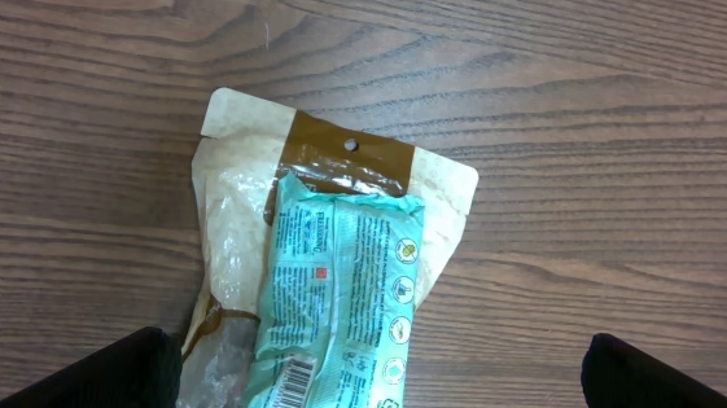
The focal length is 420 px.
1. Holding the teal packet in place, would the gripper need a rightward shift to come in line with it? Answer yes or no.
no
2. gripper left or right of the barcode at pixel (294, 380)?
right
3. To decrease the distance from the teal packet, which vertical direction in the image should the gripper take?
down
